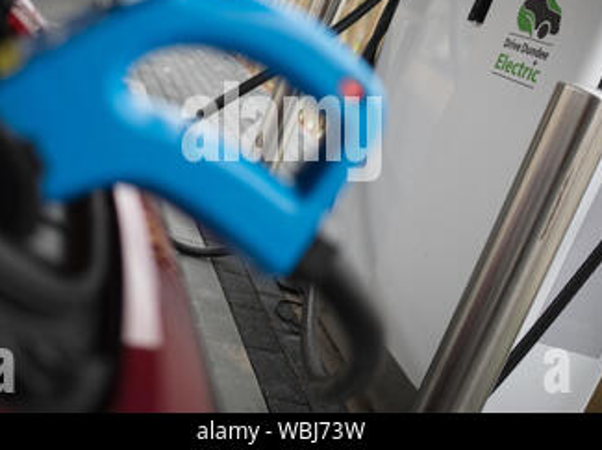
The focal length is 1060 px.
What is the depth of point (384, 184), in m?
3.666
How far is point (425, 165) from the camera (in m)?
3.464
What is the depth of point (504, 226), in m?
2.501
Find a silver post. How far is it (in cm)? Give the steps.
Location: (519, 250)
Endpoints: (441, 410), (593, 91)
Size in pixels = √((593 - 441)² + (410 - 91)²) = 353 px
Physical size ≈ 82.5 cm
Depth = focal length · physical size / size in pixels = 1060 · 82.5 / 353 = 247.7 cm
